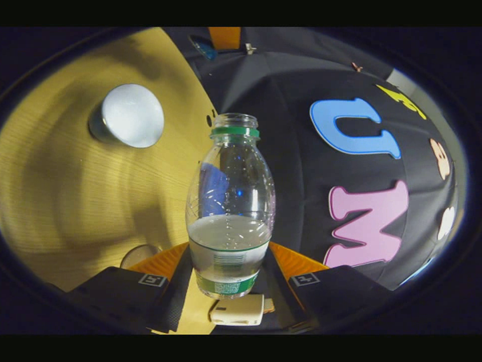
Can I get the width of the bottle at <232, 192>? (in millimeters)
I'd estimate 58 mm.

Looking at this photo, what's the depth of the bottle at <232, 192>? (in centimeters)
It's about 9.6 cm away.

